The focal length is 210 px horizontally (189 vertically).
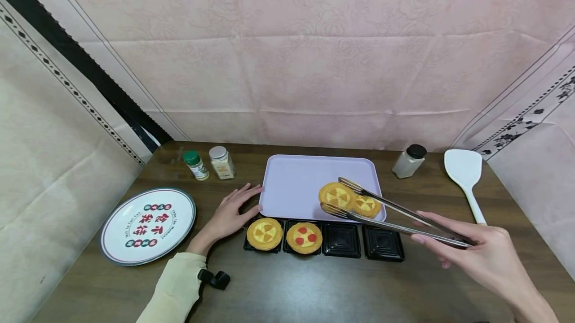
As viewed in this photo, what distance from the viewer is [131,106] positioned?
0.551 m

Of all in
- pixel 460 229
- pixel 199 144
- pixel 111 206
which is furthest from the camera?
pixel 199 144

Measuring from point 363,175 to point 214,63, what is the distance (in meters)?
0.461

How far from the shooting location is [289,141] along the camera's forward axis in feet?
2.161

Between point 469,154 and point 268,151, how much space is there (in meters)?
0.562

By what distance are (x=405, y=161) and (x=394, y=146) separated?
0.123 m

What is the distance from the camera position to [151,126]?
63.1 centimetres

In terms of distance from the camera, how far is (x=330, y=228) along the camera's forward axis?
1.584 ft

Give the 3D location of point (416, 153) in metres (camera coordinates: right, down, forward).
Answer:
(0.303, -0.023, 0.509)

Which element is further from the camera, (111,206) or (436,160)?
(436,160)

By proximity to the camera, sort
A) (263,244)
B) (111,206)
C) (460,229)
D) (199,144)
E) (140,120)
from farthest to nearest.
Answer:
(199,144) → (140,120) → (111,206) → (263,244) → (460,229)

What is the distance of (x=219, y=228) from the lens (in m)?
0.430

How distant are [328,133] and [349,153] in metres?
0.113

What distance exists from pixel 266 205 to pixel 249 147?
24.5 centimetres

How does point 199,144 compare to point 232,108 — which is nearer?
point 232,108

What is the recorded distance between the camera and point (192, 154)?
0.527 m

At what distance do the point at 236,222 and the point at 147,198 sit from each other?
26.7 cm

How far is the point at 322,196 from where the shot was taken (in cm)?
41.8

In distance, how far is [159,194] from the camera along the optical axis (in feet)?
1.812

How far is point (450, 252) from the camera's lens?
29.9cm

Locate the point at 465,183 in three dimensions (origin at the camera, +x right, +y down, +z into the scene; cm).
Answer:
(45.9, 6.4, 55.4)

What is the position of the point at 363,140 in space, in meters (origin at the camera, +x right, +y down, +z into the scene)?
(0.219, -0.070, 0.629)

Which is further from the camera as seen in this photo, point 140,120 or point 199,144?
point 199,144
